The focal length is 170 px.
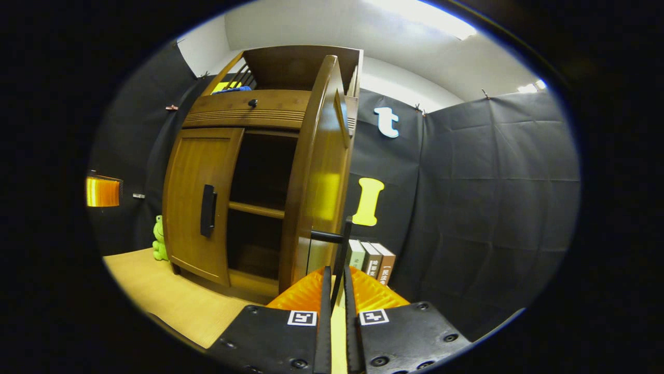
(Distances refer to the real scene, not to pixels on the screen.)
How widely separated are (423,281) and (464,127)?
3.721 ft

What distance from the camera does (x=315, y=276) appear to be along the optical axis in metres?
0.114

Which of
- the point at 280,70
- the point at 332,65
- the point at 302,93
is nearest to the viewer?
the point at 332,65

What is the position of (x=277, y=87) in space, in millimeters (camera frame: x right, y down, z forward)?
(-330, -695, 759)

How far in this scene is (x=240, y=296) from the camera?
40.3 centimetres

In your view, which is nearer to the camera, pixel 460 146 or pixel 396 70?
pixel 460 146

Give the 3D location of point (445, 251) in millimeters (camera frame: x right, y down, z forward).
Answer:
(628, 385, 717)

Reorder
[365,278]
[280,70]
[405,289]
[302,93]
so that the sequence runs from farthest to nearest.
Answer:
[405,289] > [280,70] > [302,93] > [365,278]

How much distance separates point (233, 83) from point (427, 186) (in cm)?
134.4

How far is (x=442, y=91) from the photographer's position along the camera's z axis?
1.600m

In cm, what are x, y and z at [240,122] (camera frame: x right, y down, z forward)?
(-24.6, -20.6, 35.5)

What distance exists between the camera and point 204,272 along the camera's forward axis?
32.8 centimetres

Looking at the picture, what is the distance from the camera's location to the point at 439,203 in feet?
2.807

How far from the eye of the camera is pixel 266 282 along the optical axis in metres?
0.444

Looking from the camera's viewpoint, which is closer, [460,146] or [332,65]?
[332,65]

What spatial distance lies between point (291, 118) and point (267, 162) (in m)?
0.373

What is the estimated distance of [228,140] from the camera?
1.170ft

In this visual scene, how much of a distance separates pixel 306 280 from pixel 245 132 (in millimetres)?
420

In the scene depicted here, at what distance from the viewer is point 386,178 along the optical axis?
993 millimetres

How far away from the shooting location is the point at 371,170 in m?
0.973

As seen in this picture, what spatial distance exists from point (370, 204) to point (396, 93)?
1.341 metres

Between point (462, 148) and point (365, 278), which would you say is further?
point (462, 148)

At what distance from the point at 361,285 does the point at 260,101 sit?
49.9cm
